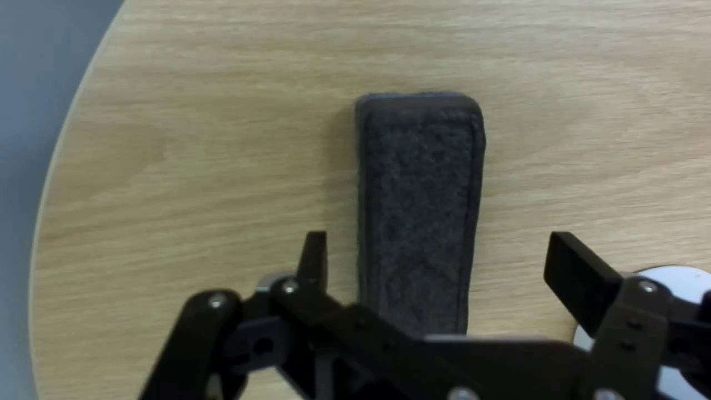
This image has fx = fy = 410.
The spot at pixel [25, 133] is how far from the camera? 17.9 centimeters.
Compute the depth difference, the spot at pixel [93, 24] minus the spot at pixel [364, 375]. 8.0 centimeters behind.
For the spot at pixel [192, 190] and the spot at pixel [415, 189], which is farther from the camera? The spot at pixel [192, 190].
So how far is the spot at pixel [25, 133] from the spot at pixel [415, 189]? ~17.2 centimeters
Tell me the distance from the viewpoint to the spot at pixel [641, 359]. 8.1 centimeters.
The spot at pixel [5, 117] closer than 40 centimeters to the lens? yes
